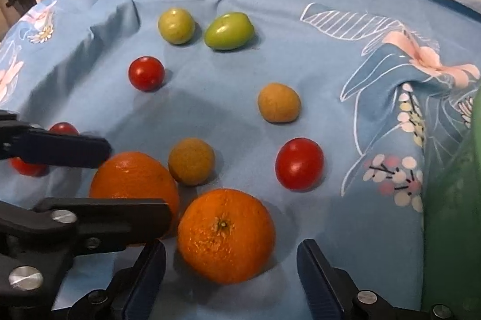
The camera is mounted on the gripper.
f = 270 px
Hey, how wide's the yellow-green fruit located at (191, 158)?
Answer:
25 mm
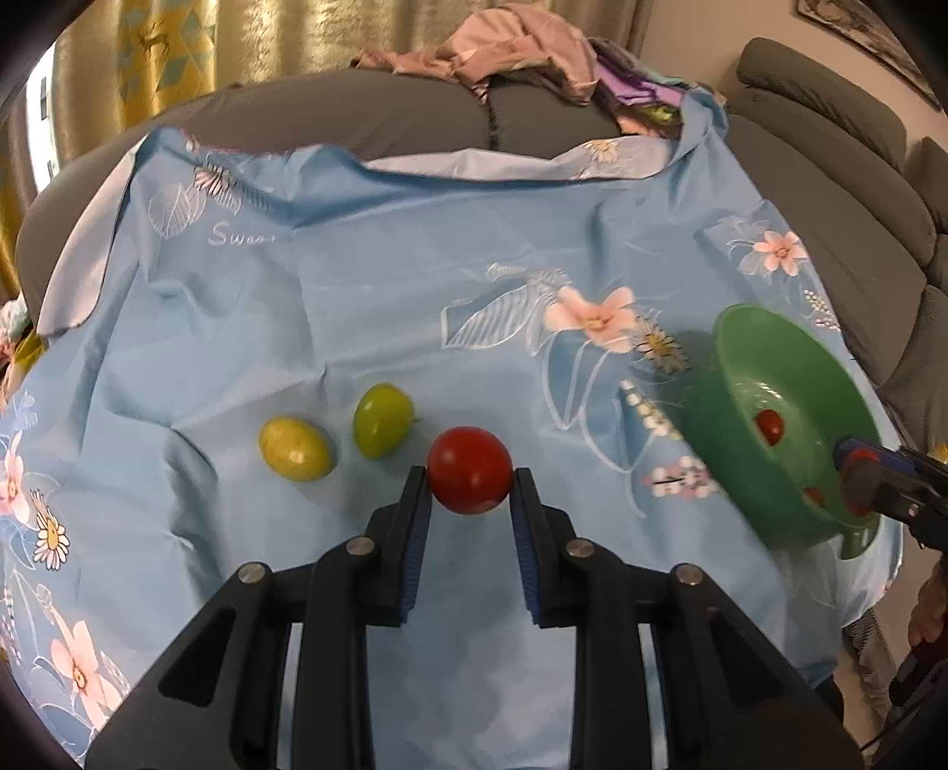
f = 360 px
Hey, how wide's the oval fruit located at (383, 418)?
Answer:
32 mm
